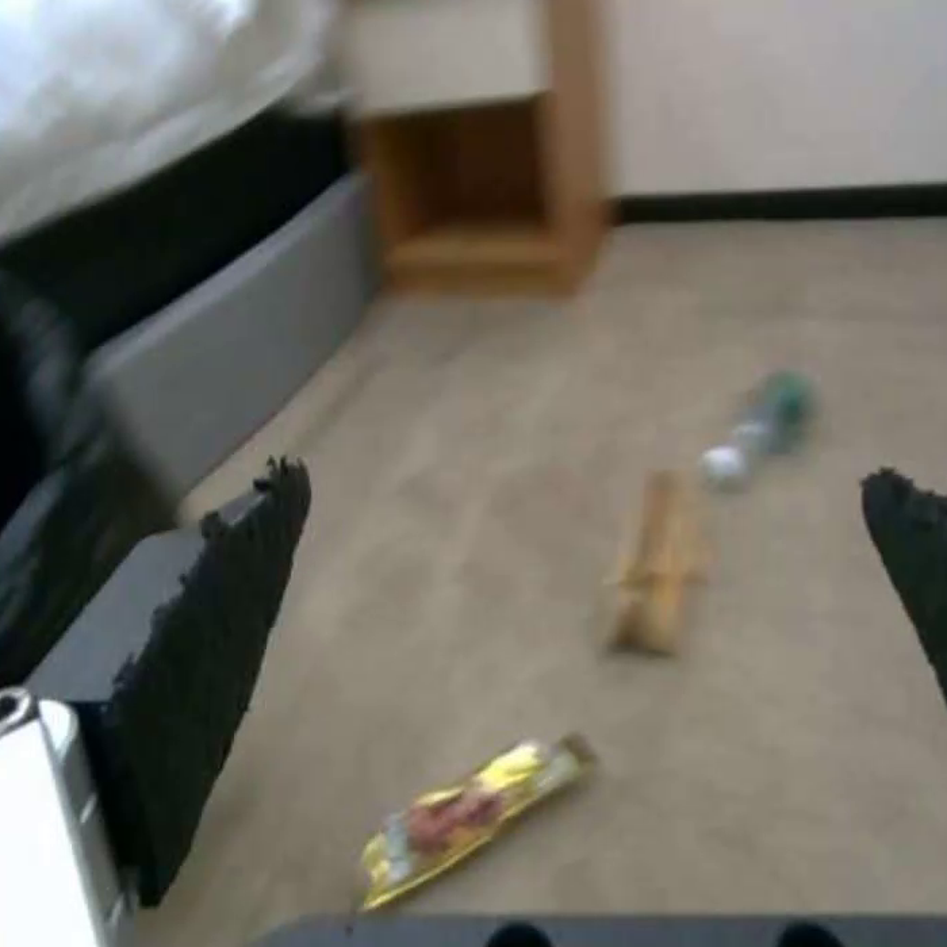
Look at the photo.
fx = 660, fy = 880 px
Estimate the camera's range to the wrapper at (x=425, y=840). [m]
Roughly 0.528m.
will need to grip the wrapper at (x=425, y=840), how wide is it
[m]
I'd put it at 0.054m.
